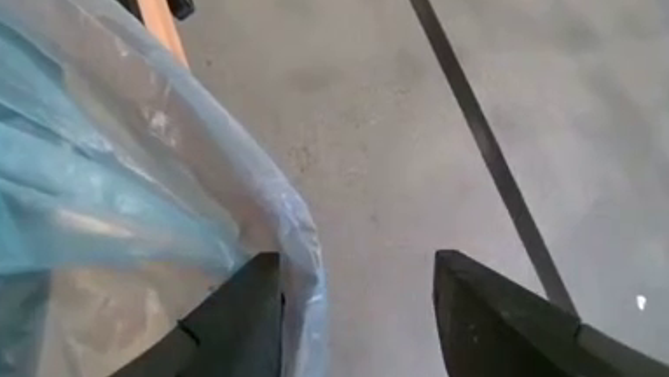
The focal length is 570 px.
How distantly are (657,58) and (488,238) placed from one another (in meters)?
1.131

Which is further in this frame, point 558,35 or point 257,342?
point 558,35

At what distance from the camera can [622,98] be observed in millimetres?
1967

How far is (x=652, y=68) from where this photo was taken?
2081 mm

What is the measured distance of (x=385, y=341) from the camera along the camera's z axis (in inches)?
53.30

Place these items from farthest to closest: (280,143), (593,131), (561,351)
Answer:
(593,131), (280,143), (561,351)

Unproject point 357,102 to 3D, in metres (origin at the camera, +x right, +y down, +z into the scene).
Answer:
(0.061, -0.241, 1.577)

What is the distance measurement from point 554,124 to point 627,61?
494 millimetres

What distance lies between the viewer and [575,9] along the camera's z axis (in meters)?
2.058

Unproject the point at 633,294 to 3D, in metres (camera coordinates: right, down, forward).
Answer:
(0.872, 0.309, 1.678)

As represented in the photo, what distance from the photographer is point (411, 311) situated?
1406mm

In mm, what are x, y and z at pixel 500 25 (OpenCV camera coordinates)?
(550, -544, 1894)

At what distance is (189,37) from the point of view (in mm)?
1466

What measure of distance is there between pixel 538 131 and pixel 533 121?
0.121 feet

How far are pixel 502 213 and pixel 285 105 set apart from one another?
0.679 metres

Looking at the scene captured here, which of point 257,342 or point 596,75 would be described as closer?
point 257,342

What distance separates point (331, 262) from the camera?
1374mm

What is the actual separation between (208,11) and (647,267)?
1488 millimetres

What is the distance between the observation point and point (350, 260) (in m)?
1.394

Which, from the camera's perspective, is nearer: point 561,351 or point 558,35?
point 561,351

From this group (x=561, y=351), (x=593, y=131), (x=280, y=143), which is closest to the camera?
(x=561, y=351)

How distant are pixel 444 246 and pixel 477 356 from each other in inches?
57.09

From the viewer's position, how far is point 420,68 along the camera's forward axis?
1.700 metres
